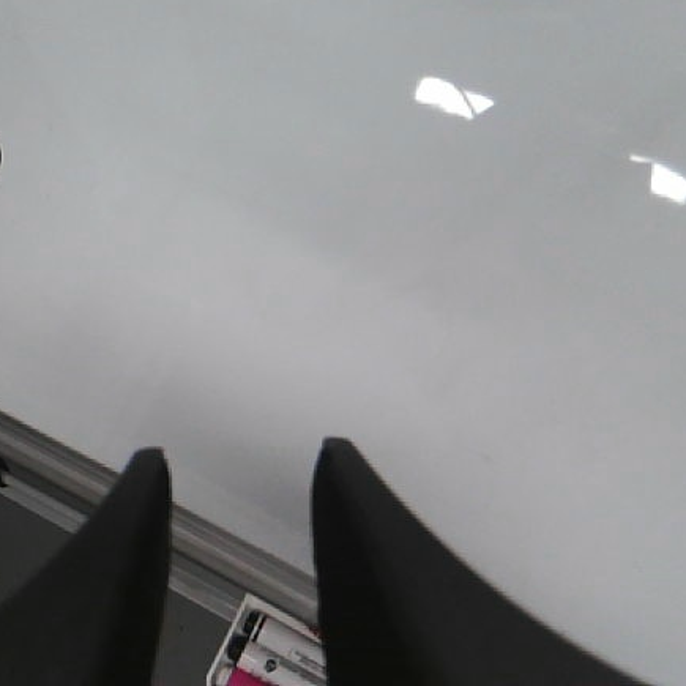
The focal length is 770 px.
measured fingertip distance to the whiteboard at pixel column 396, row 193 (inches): 6.3
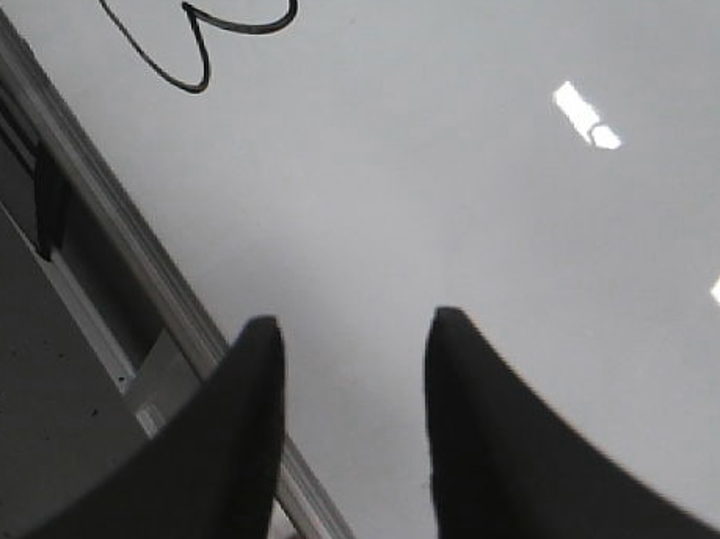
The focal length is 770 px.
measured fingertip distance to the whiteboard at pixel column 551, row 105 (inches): 6.9
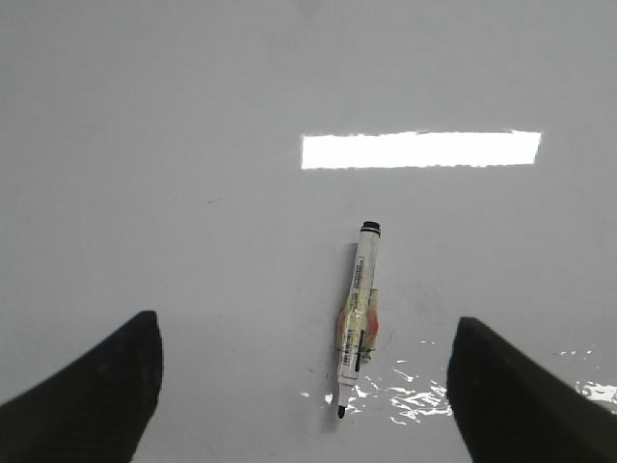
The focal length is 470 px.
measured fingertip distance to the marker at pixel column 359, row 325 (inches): 8.6
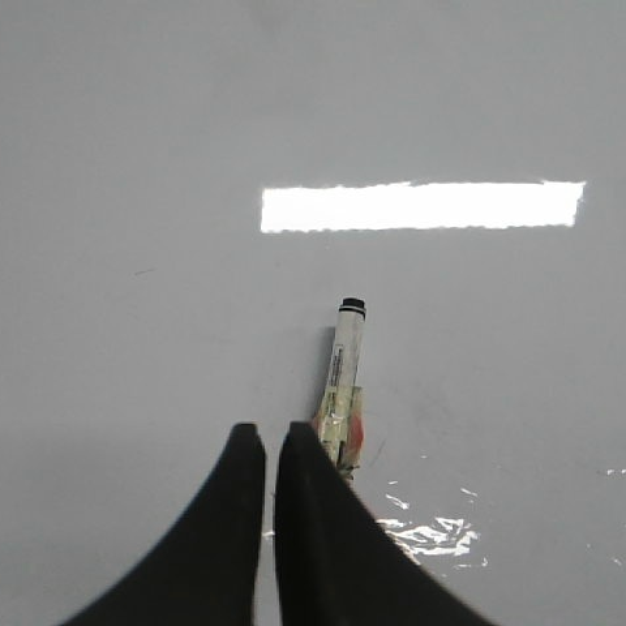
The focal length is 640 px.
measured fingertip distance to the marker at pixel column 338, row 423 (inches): 8.8
